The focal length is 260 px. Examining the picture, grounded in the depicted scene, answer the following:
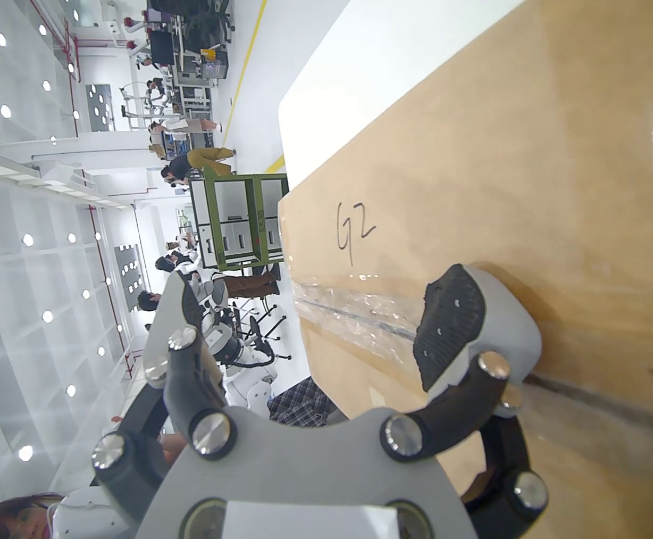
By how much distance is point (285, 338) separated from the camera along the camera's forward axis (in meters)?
3.35

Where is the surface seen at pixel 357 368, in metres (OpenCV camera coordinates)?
(0.023, 0.081, 0.208)

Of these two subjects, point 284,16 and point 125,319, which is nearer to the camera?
point 284,16

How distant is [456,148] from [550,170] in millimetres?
32

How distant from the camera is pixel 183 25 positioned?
290.4 cm

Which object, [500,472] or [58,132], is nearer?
[500,472]

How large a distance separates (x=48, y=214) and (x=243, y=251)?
5.53m

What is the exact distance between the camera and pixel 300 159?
1.997 feet

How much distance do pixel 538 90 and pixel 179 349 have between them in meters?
0.13

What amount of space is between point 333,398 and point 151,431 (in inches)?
9.25

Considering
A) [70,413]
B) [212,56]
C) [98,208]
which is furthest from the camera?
[98,208]

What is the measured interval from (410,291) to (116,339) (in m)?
7.44

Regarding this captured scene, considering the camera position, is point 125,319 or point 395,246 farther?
point 125,319

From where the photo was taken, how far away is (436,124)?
93 millimetres

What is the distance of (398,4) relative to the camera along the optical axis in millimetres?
263

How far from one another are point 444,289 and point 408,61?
12.20 inches

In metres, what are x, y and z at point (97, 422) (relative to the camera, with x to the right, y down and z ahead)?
(-4.158, 2.790, 4.259)

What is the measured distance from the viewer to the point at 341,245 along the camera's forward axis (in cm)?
18.1

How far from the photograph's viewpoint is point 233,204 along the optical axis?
1.92 metres

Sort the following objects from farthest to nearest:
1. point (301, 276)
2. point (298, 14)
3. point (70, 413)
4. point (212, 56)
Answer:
point (70, 413) → point (212, 56) → point (298, 14) → point (301, 276)

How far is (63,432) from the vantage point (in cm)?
369.2

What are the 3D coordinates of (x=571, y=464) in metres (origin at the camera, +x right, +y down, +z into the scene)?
(0.079, 0.063, 0.076)

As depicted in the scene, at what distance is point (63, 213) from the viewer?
491.9cm
